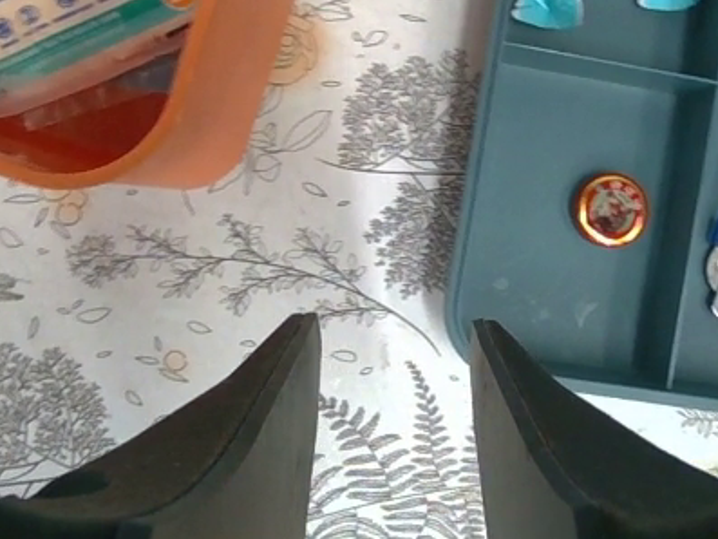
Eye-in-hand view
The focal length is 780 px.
Input: How much distance lies between the surface at (454, 264) and the round tin at pixel (610, 208), point to point? Answer in millimetres.
Output: 63 mm
Input: I need the actual distance from the surface at (293, 384) to the surface at (523, 125), not the on-screen one. Answer in millimetres.
Output: 183 mm
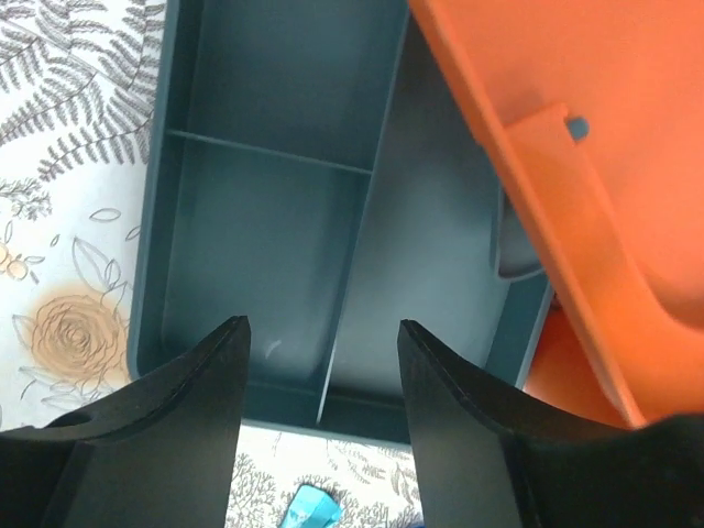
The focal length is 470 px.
Input: How much distance lies between the orange box at pixel (656, 198) and the tray at pixel (261, 210), point to point? Answer in millimetres.
Output: 136 mm
Input: I need the actual distance from the surface at (209, 387) to the surface at (430, 230), not the on-screen one. Answer in millimetres.
Output: 129 mm
